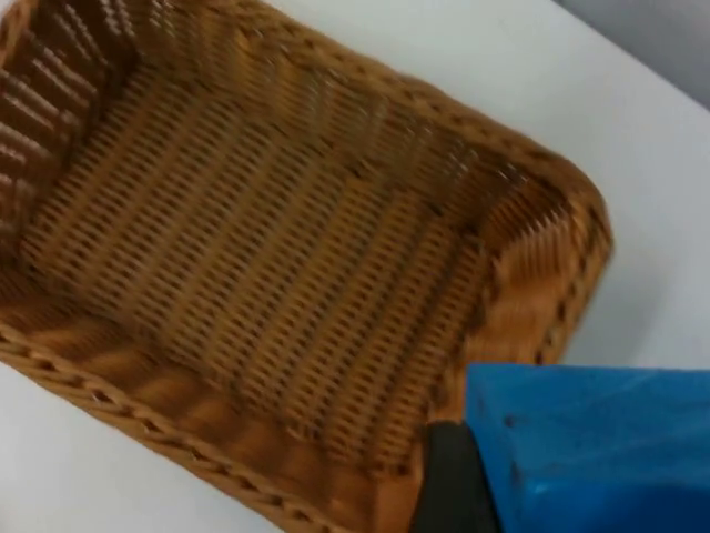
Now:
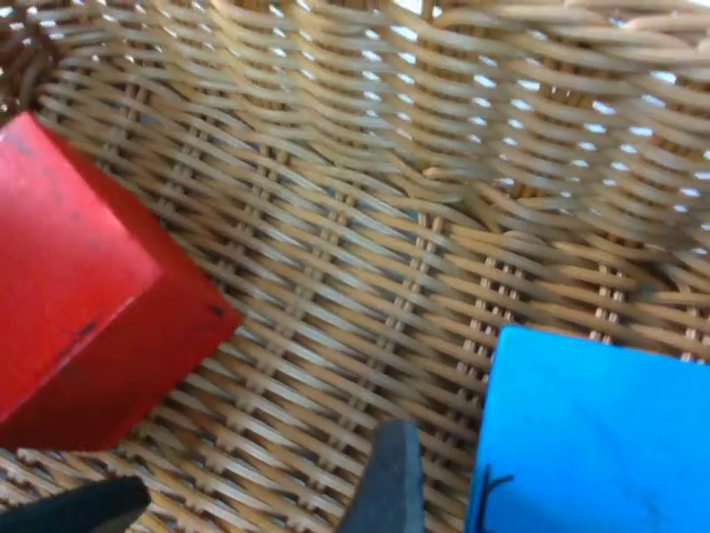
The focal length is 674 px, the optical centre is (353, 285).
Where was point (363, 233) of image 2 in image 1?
[302, 174]
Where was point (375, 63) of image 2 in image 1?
[315, 94]
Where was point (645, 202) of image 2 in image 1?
[428, 174]
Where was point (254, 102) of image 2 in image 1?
[248, 100]
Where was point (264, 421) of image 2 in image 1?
[243, 263]
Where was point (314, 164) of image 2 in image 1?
[278, 137]
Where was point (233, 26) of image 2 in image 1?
[245, 64]
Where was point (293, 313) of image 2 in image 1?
[261, 212]
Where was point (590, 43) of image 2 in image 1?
[404, 106]
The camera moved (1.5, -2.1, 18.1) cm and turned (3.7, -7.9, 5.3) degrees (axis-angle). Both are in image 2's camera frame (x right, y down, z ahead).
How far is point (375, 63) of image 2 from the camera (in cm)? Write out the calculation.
In image 1: (315, 94)
Lens distortion: small
Without the rotation = (315, 94) rotated by (-3.7, 7.9, -5.3) degrees = (393, 140)
Parallax in y = 140 - 63 = 77 px
Pixels from centre = 140 - 285 = -145 px
Depth = (focal length * move down - pixels from centre * move ahead) / parallax = (674 * (-2.1) - (-145) * 18.1) / 77 = (-1415.4 - (-2624.5)) / 77 = 1209.1 / 77 = 15.7 cm
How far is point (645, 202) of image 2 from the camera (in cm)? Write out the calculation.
In image 1: (428, 174)
Lens distortion: small
Without the rotation = (428, 174) rotated by (-3.7, 7.9, -5.3) degrees = (514, 205)
Parallax in x = 514 - 645 = -131 px
Pixels from centre = 514 - 353 = 161 px
Depth = (focal length * move right - pixels from centre * move ahead) / parallax = (674 * 1.5 - 161 * 18.1) / (-131) = (1011 - 2914.1) / (-131) = -1903.1 / (-131) = 14.5 cm
